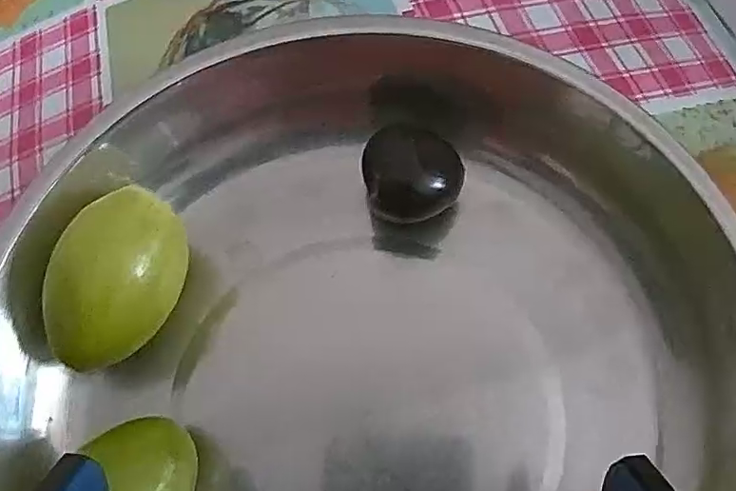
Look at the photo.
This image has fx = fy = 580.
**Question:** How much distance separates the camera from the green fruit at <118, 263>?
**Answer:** 0.146 m

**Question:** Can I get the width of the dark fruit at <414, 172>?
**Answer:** 0.029 m

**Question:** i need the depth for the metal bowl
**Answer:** 0.164 m

